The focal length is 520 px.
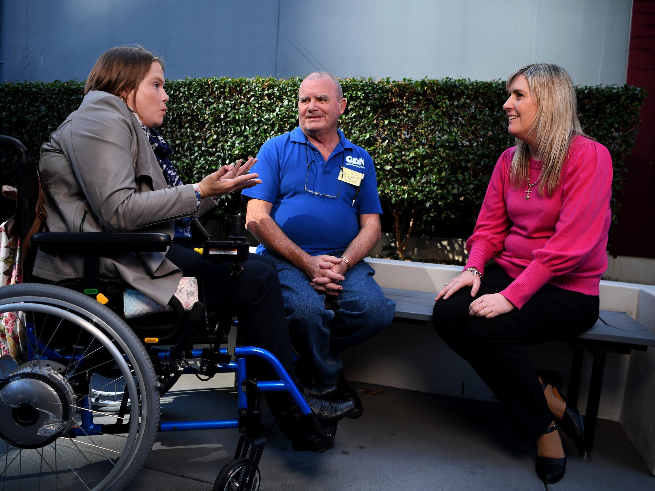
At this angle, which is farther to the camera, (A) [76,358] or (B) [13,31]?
(B) [13,31]

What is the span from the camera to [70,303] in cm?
147

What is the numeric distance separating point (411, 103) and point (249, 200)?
5.46ft

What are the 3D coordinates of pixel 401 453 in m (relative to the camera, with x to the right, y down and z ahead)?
(0.32, 0.90, 2.24)

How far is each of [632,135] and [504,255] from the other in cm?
180

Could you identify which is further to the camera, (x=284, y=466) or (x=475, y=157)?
(x=475, y=157)

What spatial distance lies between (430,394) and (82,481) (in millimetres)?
1914

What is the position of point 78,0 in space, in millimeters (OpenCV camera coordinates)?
(-3132, -3083, 6469)

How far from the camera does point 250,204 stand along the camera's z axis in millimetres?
2605

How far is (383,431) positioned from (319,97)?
1681mm

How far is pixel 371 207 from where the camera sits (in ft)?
9.12

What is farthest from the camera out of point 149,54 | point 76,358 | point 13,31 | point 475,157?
point 13,31

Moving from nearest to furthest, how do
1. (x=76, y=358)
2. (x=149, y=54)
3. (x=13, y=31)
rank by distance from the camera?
(x=76, y=358) → (x=149, y=54) → (x=13, y=31)

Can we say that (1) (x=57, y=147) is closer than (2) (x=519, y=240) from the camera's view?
Yes

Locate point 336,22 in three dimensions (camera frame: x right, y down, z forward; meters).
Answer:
(0.09, -2.32, 5.37)

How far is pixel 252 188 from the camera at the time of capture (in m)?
2.60

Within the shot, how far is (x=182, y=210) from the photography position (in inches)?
66.3

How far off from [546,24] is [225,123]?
3.10 meters

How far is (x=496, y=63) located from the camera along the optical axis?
4948 millimetres

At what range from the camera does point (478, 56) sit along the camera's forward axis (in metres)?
4.99

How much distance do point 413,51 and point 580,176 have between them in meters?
3.44

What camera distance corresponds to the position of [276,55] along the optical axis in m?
5.63

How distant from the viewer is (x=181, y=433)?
7.72 ft
